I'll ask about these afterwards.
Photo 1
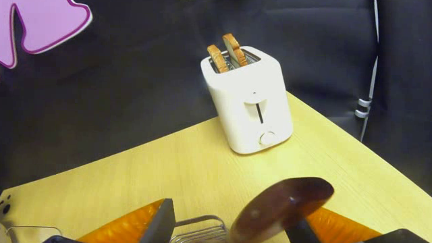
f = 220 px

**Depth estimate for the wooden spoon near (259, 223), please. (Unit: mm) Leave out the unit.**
87

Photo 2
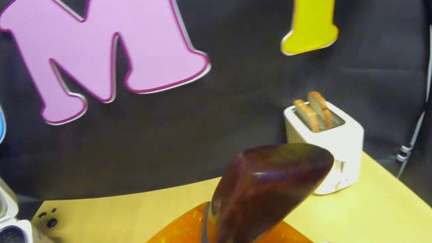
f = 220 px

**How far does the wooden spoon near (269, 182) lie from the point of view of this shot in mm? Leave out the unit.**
58

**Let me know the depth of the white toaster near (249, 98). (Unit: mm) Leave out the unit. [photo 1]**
312

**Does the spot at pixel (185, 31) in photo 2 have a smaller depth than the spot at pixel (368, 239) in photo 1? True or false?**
false

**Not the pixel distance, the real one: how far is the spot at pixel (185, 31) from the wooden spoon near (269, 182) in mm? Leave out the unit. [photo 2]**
331

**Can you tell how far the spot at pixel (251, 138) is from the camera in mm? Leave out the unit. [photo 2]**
523

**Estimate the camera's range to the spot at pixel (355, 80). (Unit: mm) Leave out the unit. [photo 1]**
474

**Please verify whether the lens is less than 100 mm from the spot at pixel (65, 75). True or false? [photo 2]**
false

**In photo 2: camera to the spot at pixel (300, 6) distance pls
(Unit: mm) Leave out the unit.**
342

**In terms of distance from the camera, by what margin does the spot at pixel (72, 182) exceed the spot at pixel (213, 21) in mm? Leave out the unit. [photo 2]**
150

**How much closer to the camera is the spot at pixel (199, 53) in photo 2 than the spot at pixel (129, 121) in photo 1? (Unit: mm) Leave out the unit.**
115

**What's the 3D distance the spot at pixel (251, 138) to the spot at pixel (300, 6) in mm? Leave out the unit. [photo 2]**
358

